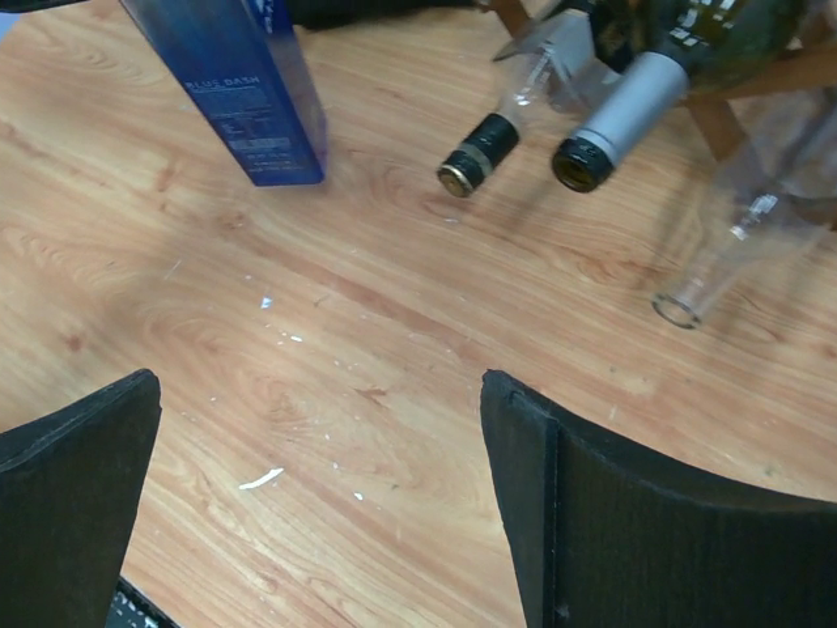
If the gripper were to line up with the wine bottle located at 710,39, would it shift left or right? right
How much approach distance remains between the fingertips and the wine bottle located at 710,39? [centimetres] Number only. 18.7
